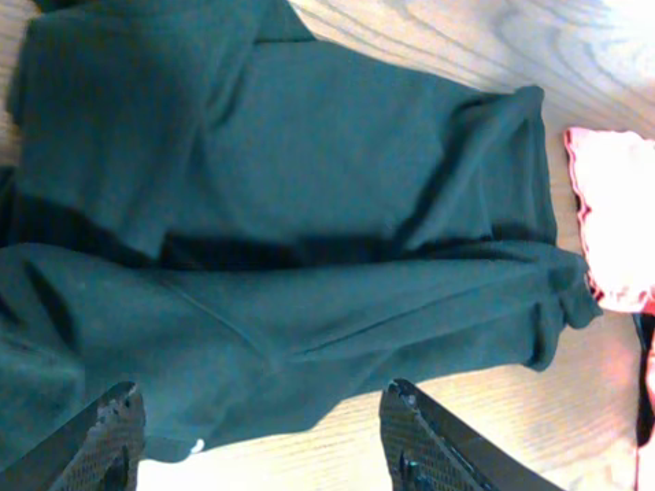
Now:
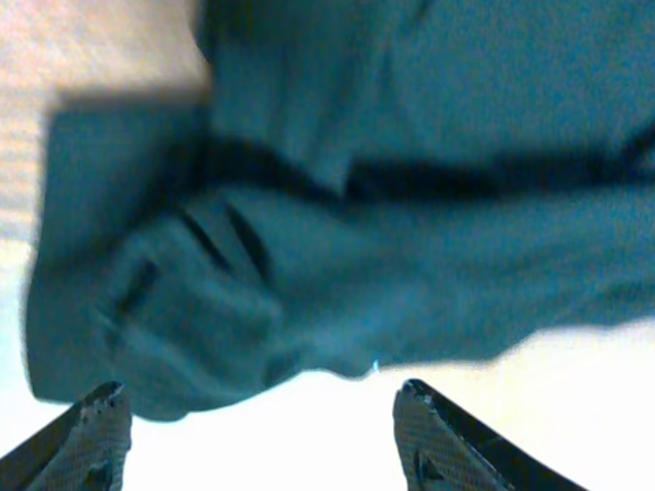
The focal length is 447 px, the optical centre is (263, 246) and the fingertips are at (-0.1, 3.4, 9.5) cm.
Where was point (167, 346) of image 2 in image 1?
out of view
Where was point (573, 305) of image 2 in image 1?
[373, 368]
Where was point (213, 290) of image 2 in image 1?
[2, 355]
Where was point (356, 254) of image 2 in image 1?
[169, 315]
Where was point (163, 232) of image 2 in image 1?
out of view
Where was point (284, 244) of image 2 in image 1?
[91, 306]
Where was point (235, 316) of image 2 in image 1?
[27, 385]
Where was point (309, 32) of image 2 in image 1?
[125, 112]
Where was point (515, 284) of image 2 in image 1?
[321, 347]
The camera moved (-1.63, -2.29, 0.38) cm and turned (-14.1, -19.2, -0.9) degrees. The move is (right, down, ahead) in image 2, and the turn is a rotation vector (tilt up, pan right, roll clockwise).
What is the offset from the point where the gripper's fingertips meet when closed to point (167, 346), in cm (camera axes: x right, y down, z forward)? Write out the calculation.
Same point in image 1: out of view, so can't triangulate
Estimated depth ≈ 19.5 cm
Right of the camera = (x − centre x) × depth / focal length = (167 − 263) × 19.5 / 447 = -4.2 cm
Down from the camera = (y − centre y) × depth / focal length = (346 − 246) × 19.5 / 447 = 4.4 cm
From the fingertips = (right, down, depth) − fingertips = (-4.2, 4.4, 19.5) − (-0.1, 3.4, 9.5) = (-4.1, 1.0, 10.0) cm
Is that point where the fingertips would close? no
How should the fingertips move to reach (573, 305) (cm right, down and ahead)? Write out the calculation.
Same point in image 1: (373, 368)
Lens distortion: small
Corrected for the turn = (373, 368) rotated by (14.1, 19.2, 0.9) degrees = (544, 267)
Shift in y = 267 − 305 = -38 px
Pixels from centre = 267 − 246 = 21 px
Depth = (focal length × move down − pixels from centre × move ahead) / shift = (447 × (-2.29) − 21 × 0.38) / (-38) = (-1023.63 − 7.98) / (-38) = -1031.61 / (-38) = 27.1 cm
Right of the camera ≈ 19.1 cm
Down from the camera ≈ 3.6 cm
From the fingertips = (right, down, depth) − fingertips = (19.1, 3.6, 27.1) − (-0.1, 3.4, 9.5) = (19.2, 0.2, 17.6) cm
Is that point where the fingertips would close? no
